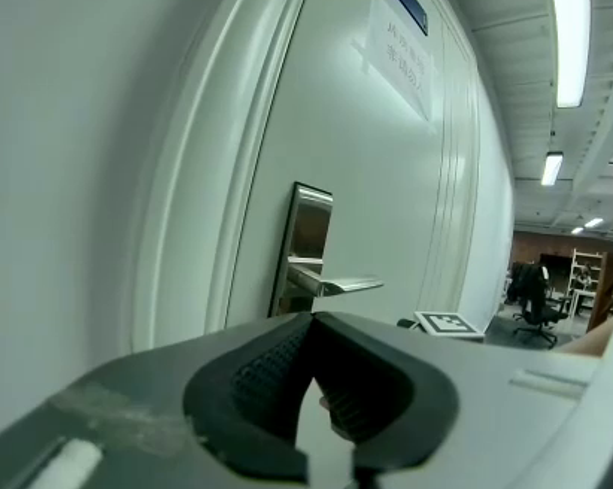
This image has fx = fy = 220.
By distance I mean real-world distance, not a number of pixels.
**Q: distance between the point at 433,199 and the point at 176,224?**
0.622 meters

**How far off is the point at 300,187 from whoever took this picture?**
0.293 meters

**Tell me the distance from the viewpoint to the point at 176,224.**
0.196 meters

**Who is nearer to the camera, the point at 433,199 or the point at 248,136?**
the point at 248,136

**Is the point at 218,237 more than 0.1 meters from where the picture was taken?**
yes

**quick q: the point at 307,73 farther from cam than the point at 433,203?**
no

